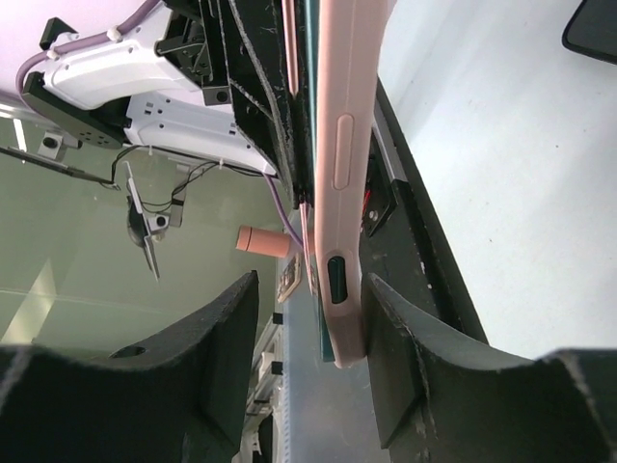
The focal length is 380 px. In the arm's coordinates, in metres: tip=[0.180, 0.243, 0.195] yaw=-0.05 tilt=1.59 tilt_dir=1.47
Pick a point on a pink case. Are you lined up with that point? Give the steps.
Pink case: pixel (352, 24)
Going straight down, the gripper lands: right of the picture
Error right in the picture ≈ 0.094 m (measured parallel to the ground, though from here the point appears left of the landing spot)
Error up in the picture ≈ -0.013 m
Picture right, in the arm's axes = (cos(yaw), sin(yaw)) = (cos(-0.05), sin(-0.05)) = (0.999, -0.050)
Picture up, in the arm's axes = (-sin(yaw), cos(yaw)) = (0.050, 0.999)
Move = error right * picture right + error up * picture up = 0.094 * (0.999, -0.050) + (-0.013) * (0.050, 0.999) = (0.093, -0.018) m
New position = tip + move = (0.180, 0.243) + (0.093, -0.018) = (0.273, 0.225) m
Length of the move = sqrt(0.093^2 + (-0.018)^2) = 0.095 m
Lined up (within 0.02 m)? 0.095 >= 0.02, so no
